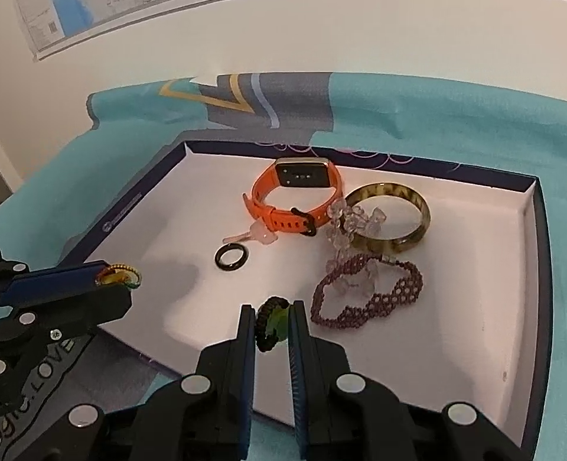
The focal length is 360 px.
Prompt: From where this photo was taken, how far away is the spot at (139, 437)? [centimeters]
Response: It's 6.0 cm away.

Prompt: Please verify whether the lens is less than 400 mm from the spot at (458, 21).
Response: Yes

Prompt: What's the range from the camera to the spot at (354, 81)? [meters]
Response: 0.322 m, roughly.

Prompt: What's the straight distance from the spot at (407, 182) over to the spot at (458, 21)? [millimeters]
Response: Roughly 157 mm.

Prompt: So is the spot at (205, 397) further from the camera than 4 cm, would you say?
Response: Yes

